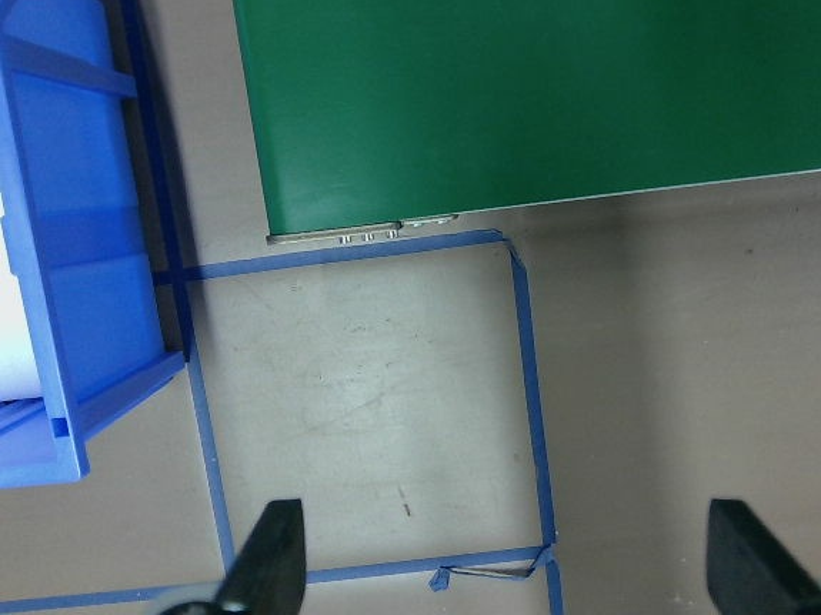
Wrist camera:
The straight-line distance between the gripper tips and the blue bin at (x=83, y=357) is 31 centimeters.
